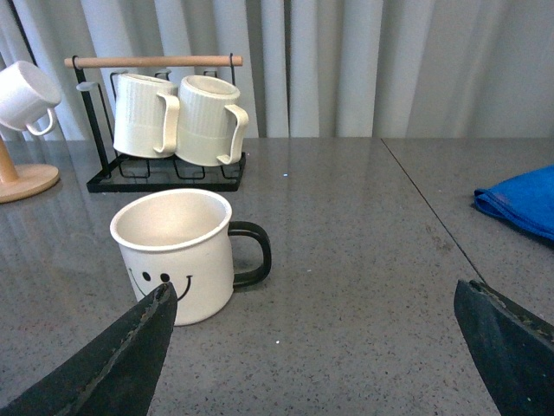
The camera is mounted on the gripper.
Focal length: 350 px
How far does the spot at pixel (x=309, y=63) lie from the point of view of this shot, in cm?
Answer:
66.4 cm
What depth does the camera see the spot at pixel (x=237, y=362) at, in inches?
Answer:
10.3 in
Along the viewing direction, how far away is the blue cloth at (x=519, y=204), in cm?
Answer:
42.7 cm
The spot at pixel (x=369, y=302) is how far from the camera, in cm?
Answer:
31.5 cm
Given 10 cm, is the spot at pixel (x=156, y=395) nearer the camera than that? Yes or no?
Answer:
No
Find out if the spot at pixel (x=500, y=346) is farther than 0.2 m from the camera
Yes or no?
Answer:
No
